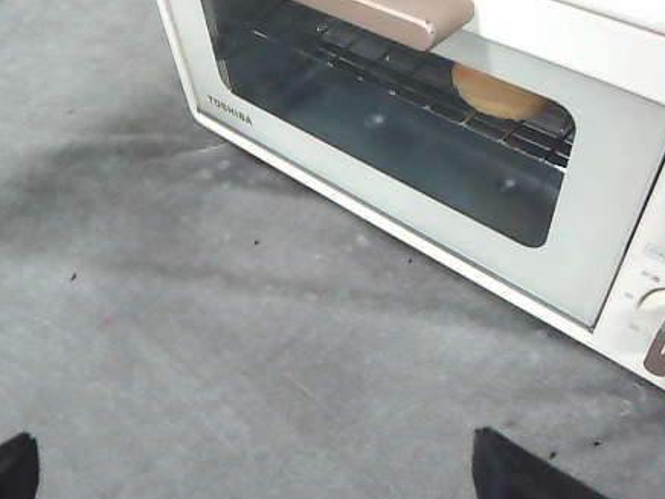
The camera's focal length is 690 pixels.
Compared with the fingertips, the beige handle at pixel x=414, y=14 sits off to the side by 2.3 inches to the right.
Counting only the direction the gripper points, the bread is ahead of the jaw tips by 8.8 inches.
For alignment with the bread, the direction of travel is right.
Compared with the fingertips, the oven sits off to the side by 5.4 inches to the right.
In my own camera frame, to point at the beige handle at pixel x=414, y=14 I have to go up.
